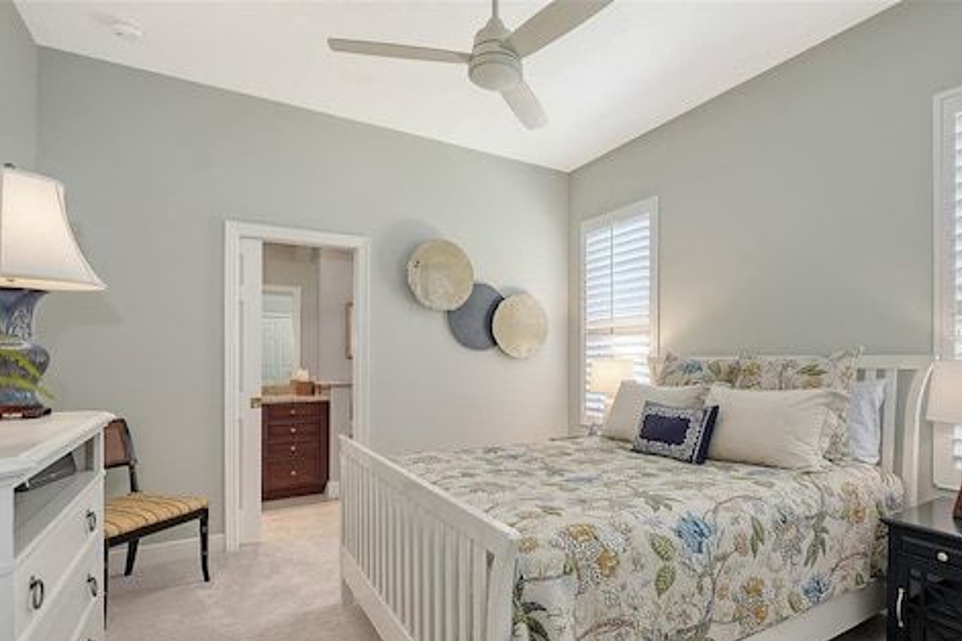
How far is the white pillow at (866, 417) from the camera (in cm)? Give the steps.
Edges: (870, 379), (863, 462)
Actual size ~ 39.8 cm
Size in the image = sqrt((870 - 863)**2 + (462 - 379)**2) = 83 px
Focal length ~ 540 px
Distance from the camera = focal length * actual size / size in the image = 540 * 39.8 / 83 = 258.9 cm
